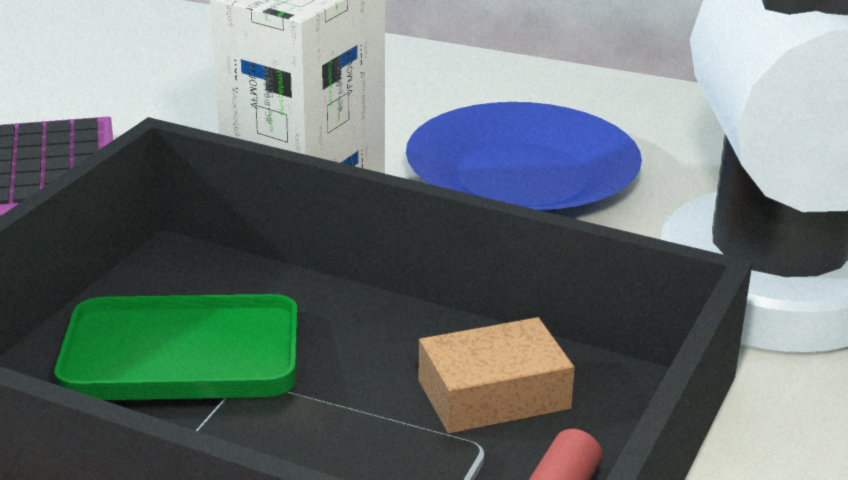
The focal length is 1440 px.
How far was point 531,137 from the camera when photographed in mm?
1032

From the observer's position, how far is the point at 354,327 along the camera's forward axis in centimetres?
82.3

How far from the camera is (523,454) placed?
727 millimetres

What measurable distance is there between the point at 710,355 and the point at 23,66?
665 millimetres

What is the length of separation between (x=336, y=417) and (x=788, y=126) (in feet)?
0.916

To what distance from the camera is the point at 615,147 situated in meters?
1.001

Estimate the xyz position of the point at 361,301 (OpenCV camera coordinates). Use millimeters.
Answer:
(-37, 36, 846)

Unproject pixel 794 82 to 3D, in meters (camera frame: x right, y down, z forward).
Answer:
(0.190, -0.081, 0.738)

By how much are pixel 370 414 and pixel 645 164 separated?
35.8cm

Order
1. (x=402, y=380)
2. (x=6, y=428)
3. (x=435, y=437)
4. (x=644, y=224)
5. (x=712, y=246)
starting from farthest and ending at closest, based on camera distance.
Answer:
(x=644, y=224)
(x=712, y=246)
(x=402, y=380)
(x=435, y=437)
(x=6, y=428)

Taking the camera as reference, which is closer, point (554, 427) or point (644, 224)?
point (554, 427)

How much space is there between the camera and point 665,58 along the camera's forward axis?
3.970 feet

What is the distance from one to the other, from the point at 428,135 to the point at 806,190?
1.035ft

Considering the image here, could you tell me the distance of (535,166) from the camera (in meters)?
0.999

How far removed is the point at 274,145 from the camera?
0.863 m

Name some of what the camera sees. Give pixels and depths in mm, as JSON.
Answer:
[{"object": "plate", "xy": [525, 154], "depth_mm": 1014}, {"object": "box", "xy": [495, 374], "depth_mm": 737}]

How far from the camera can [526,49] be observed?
1252 millimetres

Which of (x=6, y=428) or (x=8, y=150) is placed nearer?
(x=6, y=428)
